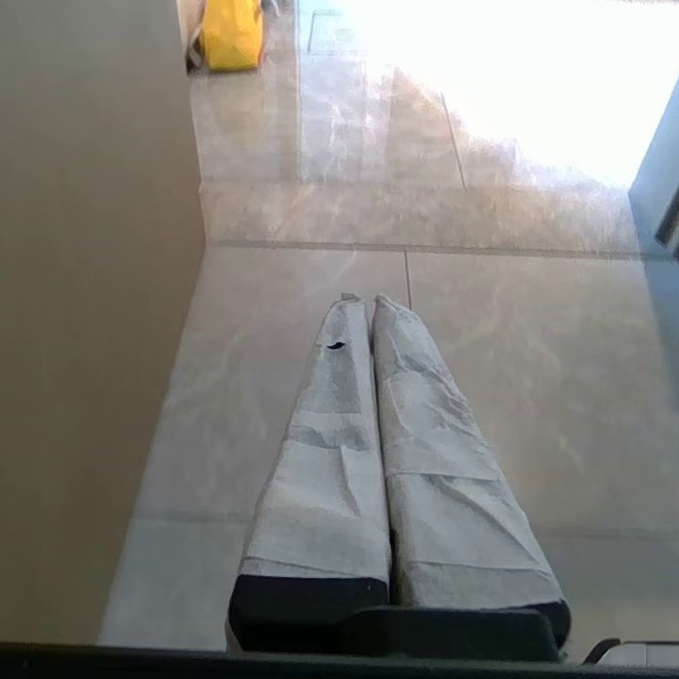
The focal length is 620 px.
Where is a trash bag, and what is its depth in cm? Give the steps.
Pixel: (231, 29)
Endpoints: (201, 35), (262, 35)
Apparent size = 262 − 201 = 61 px
Real size ≈ 18.1 cm
Distance = focal length × real size / apparent size = 620 × 18.1 / 61 = 184.0 cm
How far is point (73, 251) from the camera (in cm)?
61.4
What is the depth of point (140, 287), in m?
0.826
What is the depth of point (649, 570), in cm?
76.9
